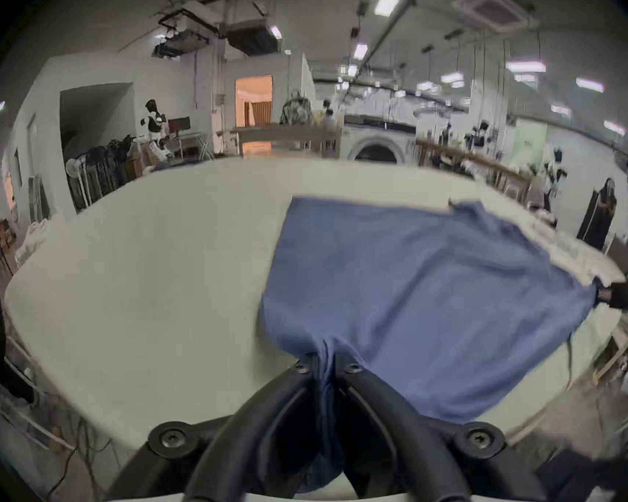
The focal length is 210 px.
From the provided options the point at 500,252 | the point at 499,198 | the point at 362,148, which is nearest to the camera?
the point at 500,252

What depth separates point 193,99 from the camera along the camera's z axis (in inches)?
169.95

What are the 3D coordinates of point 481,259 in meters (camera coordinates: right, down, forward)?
(0.241, 0.010, 0.238)

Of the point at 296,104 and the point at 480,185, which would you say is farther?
the point at 296,104

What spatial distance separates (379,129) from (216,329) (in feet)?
5.430

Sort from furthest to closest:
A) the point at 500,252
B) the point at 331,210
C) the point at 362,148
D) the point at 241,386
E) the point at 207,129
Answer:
the point at 207,129 > the point at 362,148 > the point at 331,210 > the point at 500,252 > the point at 241,386

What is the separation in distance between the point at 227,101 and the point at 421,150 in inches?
242.85

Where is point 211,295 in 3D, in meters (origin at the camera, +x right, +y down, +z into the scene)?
(-0.122, 0.051, 0.227)

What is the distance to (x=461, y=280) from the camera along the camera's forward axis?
0.694 feet

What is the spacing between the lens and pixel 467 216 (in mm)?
458

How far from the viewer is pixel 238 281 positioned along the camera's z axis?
248 millimetres

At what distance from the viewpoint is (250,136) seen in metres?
1.534

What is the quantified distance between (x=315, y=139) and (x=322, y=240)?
5.051ft

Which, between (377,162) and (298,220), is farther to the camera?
(377,162)

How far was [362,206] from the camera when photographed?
425mm

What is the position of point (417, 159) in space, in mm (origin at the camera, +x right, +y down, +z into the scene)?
(853, -776, 1509)

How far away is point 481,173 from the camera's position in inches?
131.35

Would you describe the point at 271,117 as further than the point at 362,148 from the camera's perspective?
Yes

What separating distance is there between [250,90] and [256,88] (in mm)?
199

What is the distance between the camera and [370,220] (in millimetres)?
380

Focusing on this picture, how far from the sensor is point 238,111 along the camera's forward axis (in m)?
5.270

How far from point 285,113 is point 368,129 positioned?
2.395 ft

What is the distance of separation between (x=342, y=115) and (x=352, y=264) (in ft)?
5.073
